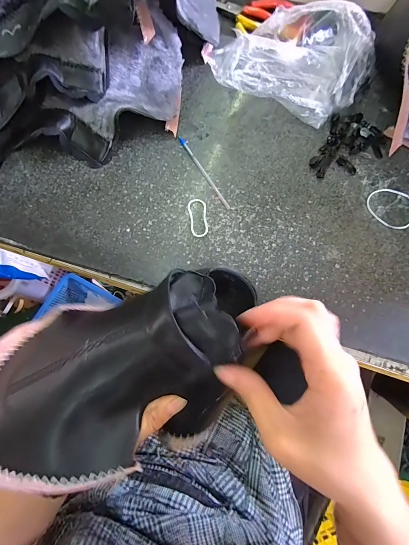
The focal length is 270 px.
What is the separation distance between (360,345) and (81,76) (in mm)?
457

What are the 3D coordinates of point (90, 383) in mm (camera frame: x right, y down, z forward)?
(-87, 85, 208)

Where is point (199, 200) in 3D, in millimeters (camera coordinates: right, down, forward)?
(-7, -89, 336)

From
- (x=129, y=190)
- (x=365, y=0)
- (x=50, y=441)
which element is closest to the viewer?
(x=50, y=441)

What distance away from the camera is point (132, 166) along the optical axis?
1.165 ft

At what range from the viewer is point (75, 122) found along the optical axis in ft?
1.146

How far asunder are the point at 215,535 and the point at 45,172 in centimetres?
46.5

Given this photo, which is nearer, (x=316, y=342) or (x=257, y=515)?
(x=316, y=342)

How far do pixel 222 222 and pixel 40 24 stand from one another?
0.291 metres

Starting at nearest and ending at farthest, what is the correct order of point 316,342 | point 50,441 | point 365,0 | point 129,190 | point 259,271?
1. point 316,342
2. point 50,441
3. point 259,271
4. point 129,190
5. point 365,0

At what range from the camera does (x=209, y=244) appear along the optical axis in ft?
1.048

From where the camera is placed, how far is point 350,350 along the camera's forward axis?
0.302 meters

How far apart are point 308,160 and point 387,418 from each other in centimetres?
74.7

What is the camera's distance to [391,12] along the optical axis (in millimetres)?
356

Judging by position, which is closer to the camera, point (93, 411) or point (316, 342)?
point (316, 342)

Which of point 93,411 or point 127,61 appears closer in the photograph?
point 93,411

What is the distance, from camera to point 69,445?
21.2cm

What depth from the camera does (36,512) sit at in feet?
0.853

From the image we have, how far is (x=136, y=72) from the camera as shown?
366 millimetres

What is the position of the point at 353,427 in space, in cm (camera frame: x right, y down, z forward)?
(8.1, 8.4, 14.8)

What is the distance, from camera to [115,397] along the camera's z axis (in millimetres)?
208

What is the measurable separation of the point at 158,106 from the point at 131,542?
47.3 cm

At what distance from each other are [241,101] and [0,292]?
0.847m
